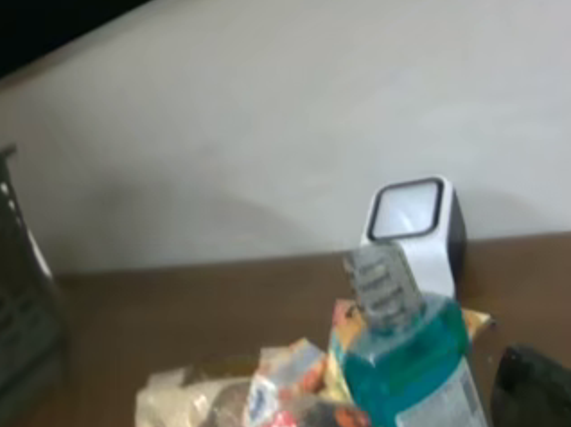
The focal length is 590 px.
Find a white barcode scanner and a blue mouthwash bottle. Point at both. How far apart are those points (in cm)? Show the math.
White barcode scanner: pixel (415, 212), depth ≈ 58.7 cm
Blue mouthwash bottle: pixel (406, 366), depth ≈ 29.5 cm
Gap in the image plane ≈ 11.8 cm
Depth gap = 58.7 - 29.5 = 29.2 cm
Straight-line distance = √(gap in the image plane² + depth gap²) = √(11.8² + 29.2²) = 31.5 cm
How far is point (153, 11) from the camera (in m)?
0.77
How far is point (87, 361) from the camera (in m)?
0.72
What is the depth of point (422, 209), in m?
0.58
